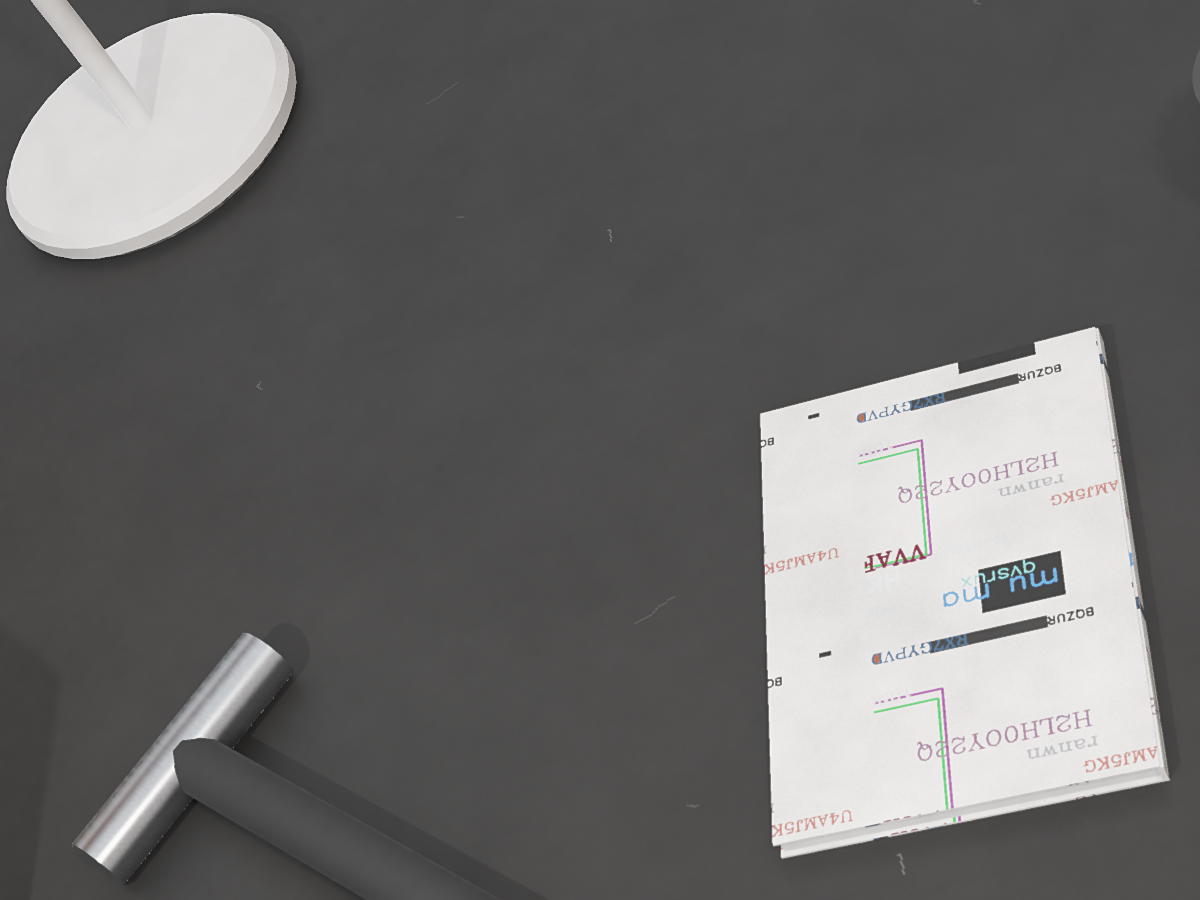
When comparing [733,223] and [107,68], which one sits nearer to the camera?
[733,223]

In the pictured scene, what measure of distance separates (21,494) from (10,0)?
41.4 cm

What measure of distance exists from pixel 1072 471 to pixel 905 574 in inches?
2.89

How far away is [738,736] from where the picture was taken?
94.9cm

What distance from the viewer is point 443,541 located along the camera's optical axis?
107.5 cm

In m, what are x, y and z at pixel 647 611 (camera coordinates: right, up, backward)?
(0.019, -0.064, -1.005)

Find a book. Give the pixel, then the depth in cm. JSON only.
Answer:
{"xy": [953, 599], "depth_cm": 93.6}

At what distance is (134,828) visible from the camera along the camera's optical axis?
1014mm

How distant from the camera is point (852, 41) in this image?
1.17 metres

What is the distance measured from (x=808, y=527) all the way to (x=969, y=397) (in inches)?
3.22

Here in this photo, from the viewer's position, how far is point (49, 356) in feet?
4.15

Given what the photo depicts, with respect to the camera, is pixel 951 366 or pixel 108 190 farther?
pixel 108 190

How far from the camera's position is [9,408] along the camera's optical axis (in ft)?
4.11

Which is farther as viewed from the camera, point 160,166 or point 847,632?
point 160,166

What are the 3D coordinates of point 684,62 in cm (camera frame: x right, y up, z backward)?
(4.0, 18.5, -121.0)

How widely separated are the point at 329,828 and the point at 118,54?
1.869 feet

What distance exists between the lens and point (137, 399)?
3.992 ft

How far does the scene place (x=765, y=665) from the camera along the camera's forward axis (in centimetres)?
96.5
